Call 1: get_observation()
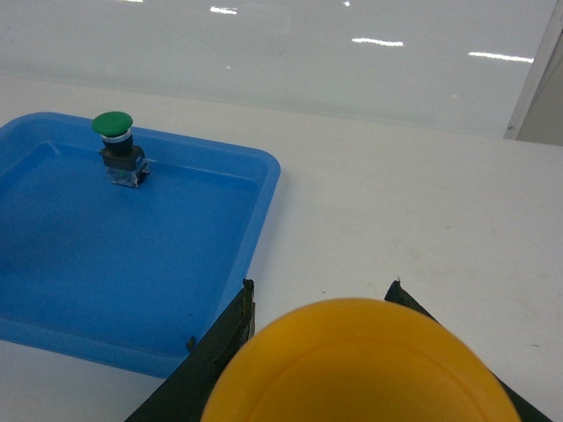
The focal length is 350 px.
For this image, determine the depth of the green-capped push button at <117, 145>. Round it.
35cm
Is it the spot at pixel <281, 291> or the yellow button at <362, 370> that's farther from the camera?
The spot at pixel <281, 291>
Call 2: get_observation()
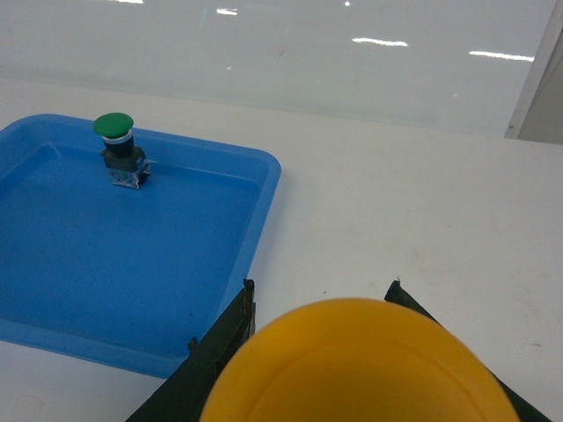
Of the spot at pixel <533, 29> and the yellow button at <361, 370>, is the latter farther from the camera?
No
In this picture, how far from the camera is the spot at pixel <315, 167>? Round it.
44cm
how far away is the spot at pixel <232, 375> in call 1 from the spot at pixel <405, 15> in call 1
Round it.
53cm
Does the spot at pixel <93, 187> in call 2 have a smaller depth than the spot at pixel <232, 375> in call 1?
No
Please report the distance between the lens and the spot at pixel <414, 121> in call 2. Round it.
55cm
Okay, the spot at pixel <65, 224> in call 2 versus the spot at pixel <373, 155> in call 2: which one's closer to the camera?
The spot at pixel <65, 224> in call 2
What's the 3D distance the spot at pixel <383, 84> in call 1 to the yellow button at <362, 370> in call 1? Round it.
53cm
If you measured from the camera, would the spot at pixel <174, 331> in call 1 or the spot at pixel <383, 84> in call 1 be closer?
The spot at pixel <174, 331> in call 1
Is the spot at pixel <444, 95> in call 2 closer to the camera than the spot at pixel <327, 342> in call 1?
No
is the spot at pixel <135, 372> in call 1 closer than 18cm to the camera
No
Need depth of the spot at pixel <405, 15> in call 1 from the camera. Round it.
48cm
